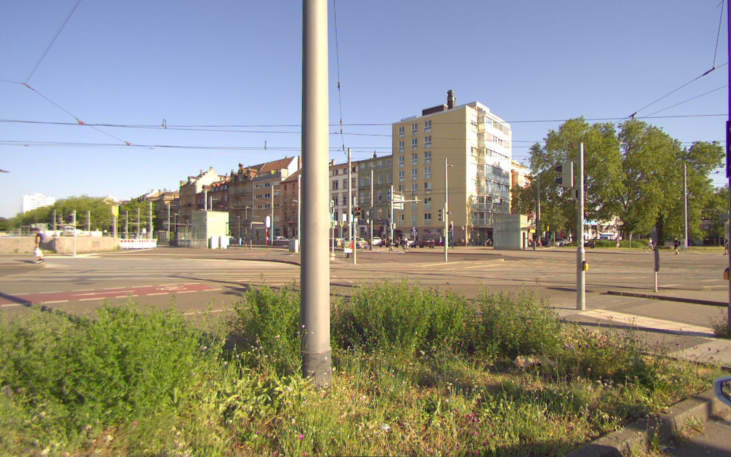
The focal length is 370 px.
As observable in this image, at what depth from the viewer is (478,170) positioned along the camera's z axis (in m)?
66.3

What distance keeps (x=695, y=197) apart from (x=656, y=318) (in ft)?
228

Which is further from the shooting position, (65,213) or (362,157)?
(362,157)

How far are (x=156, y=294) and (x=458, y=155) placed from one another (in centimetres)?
5956

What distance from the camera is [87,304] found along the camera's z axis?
7.97 metres

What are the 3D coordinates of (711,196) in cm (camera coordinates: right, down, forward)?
(5461, -526, 5962)

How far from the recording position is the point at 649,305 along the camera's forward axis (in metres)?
8.28

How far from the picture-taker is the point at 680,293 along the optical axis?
9.39 meters

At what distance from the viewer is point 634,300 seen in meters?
8.88

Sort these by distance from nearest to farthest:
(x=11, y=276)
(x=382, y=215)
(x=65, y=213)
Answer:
(x=11, y=276)
(x=65, y=213)
(x=382, y=215)

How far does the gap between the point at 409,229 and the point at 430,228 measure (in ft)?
15.3

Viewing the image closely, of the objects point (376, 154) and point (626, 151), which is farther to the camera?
point (376, 154)

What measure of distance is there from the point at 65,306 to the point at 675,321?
11.7m

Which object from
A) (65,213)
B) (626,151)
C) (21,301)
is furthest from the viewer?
(626,151)

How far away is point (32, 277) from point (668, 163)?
72413 mm

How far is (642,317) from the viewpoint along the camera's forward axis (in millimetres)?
6901

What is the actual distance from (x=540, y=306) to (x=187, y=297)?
8.21 metres

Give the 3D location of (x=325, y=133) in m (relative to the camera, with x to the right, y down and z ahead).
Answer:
(-0.41, -0.89, 3.55)

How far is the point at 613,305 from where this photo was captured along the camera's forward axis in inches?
328

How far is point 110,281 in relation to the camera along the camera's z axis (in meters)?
11.8

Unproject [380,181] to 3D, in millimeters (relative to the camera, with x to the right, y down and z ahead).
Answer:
(2477, -9473, 75049)

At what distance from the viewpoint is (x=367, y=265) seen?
723 inches

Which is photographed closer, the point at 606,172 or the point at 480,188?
the point at 606,172
